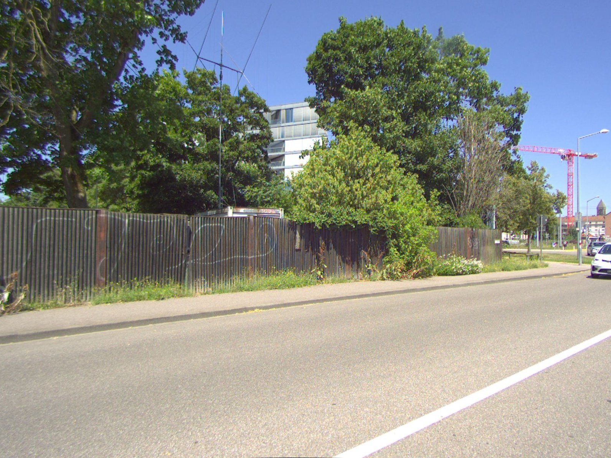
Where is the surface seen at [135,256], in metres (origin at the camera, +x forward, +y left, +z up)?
(9.02, 4.13, -0.64)

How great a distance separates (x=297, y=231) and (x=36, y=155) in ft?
46.8

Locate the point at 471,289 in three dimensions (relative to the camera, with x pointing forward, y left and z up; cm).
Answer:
(1141, -500, -174)

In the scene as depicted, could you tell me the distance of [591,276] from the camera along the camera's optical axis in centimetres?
1591

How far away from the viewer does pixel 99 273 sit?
8588 mm

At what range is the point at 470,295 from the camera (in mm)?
10249

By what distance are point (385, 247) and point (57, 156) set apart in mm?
14288

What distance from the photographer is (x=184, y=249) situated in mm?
9881

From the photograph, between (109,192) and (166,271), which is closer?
(166,271)

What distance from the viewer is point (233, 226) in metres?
10.7

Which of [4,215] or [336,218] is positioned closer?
[4,215]

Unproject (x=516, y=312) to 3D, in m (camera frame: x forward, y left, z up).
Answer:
(7.87, -4.38, -1.66)

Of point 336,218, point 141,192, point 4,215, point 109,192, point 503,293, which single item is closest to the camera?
point 4,215

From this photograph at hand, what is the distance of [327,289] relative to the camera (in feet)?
34.4

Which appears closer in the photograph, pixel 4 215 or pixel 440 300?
pixel 4 215

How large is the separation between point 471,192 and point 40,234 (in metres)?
21.8

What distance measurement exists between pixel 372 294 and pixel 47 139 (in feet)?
51.1

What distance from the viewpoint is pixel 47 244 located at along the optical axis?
7989 millimetres

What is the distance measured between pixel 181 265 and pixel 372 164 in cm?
1200

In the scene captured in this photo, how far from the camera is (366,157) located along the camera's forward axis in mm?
16896

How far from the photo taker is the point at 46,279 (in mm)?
7981

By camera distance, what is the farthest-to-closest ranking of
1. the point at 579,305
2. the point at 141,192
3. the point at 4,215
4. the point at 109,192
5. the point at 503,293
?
the point at 109,192
the point at 141,192
the point at 503,293
the point at 579,305
the point at 4,215

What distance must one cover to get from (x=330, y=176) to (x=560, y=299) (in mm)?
9705
